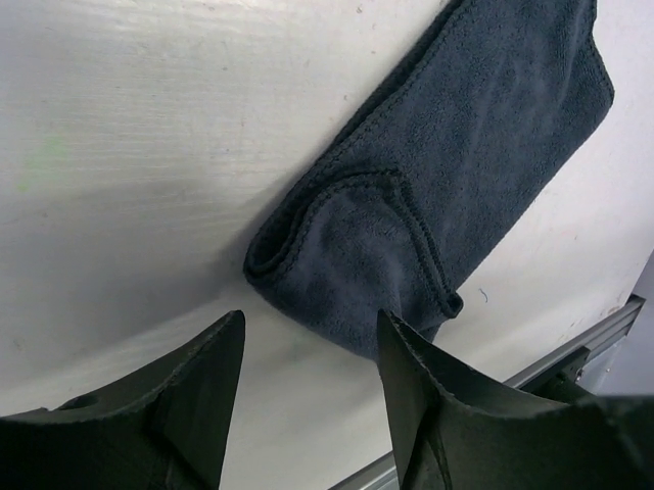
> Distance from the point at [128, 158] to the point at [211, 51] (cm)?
Around 4.2cm, point to point.
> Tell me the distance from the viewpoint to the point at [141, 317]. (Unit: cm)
Approximately 14.5cm.
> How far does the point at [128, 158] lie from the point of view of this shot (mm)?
121mm from the camera.
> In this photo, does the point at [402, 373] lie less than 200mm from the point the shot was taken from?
Yes
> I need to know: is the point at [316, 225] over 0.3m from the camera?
No
